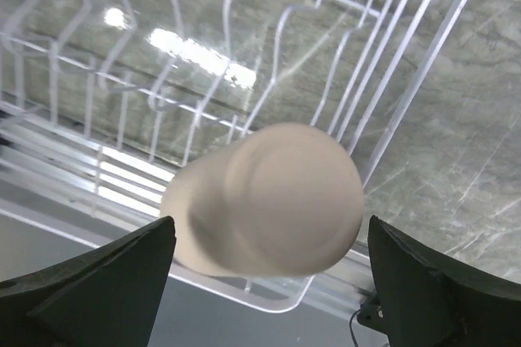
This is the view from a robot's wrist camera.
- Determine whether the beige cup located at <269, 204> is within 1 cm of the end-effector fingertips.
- No.
